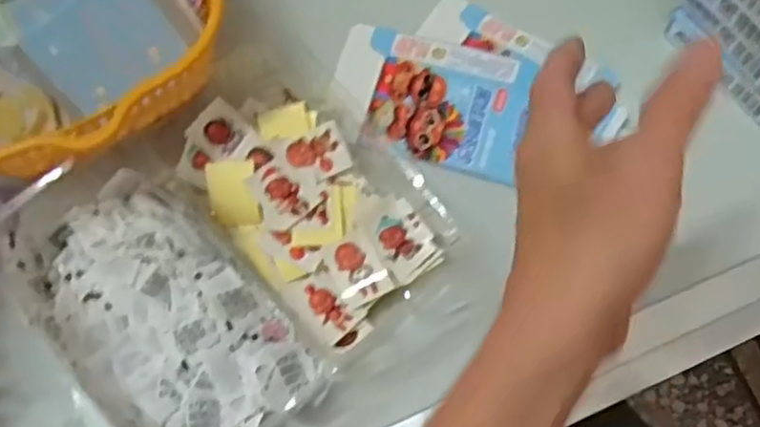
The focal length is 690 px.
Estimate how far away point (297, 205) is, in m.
0.40
